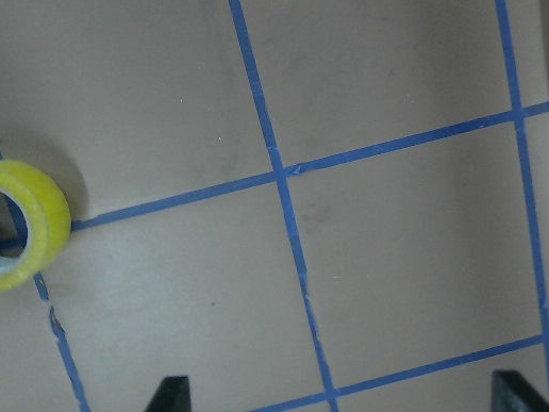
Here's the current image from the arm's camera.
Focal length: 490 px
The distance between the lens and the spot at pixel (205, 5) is 0.438 metres.
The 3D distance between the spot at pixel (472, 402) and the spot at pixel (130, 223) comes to 0.406 metres.
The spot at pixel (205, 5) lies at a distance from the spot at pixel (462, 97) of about 0.250 metres.
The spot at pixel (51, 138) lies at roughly 0.458 metres from the camera.
